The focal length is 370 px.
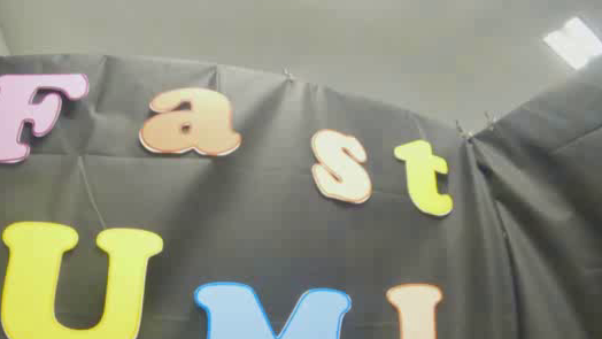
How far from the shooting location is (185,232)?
75.4 cm

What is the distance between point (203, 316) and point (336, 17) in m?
2.153

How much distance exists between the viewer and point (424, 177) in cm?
116.2

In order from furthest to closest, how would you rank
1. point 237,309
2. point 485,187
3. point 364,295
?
point 485,187
point 364,295
point 237,309

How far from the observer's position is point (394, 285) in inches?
34.55

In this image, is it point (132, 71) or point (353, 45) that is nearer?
point (132, 71)

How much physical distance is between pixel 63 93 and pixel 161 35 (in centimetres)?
154.7

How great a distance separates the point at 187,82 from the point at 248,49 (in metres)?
1.425

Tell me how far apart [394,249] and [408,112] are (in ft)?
2.177

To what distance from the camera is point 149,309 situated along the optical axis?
631 mm

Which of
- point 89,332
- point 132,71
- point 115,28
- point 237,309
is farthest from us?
point 115,28

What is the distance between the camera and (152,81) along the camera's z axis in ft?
3.265

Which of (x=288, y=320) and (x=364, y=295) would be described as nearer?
(x=288, y=320)

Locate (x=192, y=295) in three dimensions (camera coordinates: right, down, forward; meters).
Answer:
(-0.218, 0.292, 0.683)

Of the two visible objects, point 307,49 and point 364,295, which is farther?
point 307,49

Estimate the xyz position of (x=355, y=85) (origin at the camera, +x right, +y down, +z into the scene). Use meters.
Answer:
(0.418, -0.690, 2.570)

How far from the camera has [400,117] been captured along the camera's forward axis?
1316 millimetres

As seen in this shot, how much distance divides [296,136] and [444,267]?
58.0 centimetres

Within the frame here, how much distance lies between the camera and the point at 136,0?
6.484ft

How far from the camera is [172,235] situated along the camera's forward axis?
0.740 meters

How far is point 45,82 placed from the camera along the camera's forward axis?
2.827 ft

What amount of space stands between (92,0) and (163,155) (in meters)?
1.887

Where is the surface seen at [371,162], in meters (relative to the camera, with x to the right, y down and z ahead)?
(0.213, -0.032, 1.102)
